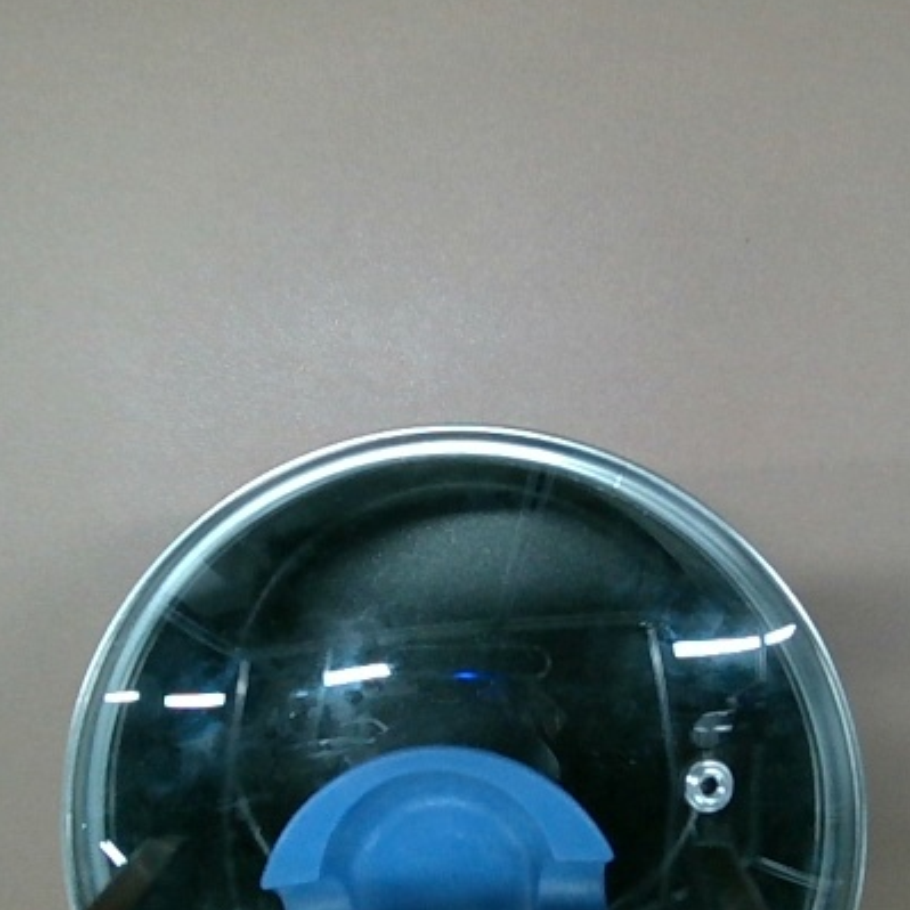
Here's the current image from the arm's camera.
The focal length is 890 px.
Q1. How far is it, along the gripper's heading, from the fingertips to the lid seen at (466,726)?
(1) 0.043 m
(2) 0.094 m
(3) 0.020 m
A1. 1

